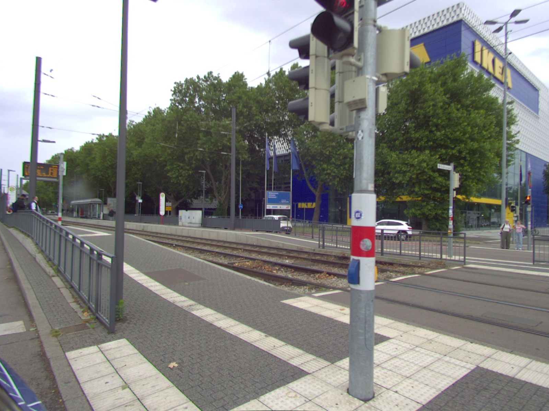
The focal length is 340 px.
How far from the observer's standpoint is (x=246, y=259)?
11561mm

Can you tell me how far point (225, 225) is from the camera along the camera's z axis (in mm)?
26052

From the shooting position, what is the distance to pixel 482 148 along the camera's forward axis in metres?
27.5

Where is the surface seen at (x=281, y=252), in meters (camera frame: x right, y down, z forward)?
(0.32, 1.98, 14.75)

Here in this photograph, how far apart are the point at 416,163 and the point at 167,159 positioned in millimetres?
31042

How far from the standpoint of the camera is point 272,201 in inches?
1629

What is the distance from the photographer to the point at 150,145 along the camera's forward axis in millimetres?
52753

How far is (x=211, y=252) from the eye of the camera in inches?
591

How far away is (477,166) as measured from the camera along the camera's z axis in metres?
27.8

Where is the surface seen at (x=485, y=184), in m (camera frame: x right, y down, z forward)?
(19.25, -1.91, 31.09)

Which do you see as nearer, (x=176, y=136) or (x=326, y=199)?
(x=176, y=136)

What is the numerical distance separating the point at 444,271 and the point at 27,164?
68.0ft

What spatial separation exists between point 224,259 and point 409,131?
24.6m

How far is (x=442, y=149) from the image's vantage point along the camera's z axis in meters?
29.9

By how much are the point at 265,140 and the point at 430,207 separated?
77.9 feet

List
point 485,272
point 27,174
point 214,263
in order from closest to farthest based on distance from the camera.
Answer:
point 485,272 < point 214,263 < point 27,174

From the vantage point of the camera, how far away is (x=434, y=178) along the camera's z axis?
95.1 ft

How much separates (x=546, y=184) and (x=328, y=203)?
34.2m

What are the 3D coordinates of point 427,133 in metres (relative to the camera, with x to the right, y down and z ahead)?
(13.75, -6.29, 30.57)

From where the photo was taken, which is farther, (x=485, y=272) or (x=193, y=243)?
(x=193, y=243)

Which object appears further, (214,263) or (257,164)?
(257,164)

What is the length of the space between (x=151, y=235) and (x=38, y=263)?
61.2 feet

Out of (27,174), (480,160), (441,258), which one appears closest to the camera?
(441,258)
